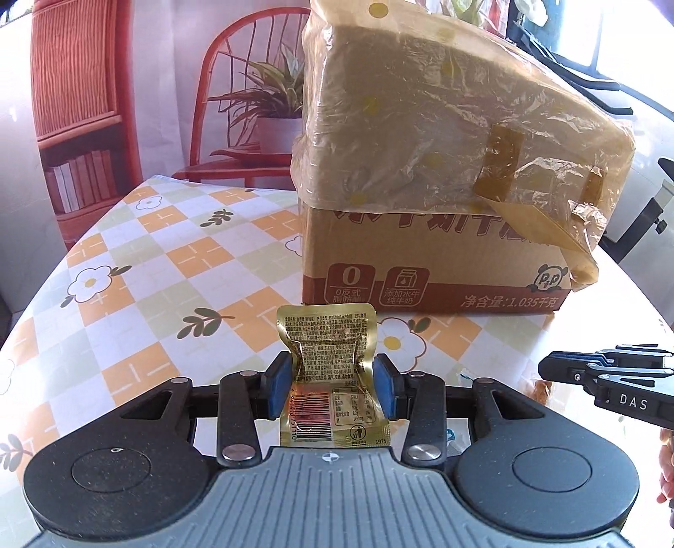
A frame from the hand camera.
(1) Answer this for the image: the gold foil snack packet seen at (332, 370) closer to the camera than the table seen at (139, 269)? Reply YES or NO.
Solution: YES.
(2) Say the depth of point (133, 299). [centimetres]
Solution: I'd estimate 24.7 centimetres.
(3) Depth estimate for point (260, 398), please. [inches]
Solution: It's roughly 3.8 inches from the lens.
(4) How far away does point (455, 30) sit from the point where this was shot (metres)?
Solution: I'd say 0.126 metres.
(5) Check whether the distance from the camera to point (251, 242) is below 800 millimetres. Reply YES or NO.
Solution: YES.
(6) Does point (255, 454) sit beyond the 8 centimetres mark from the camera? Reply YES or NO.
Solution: NO.
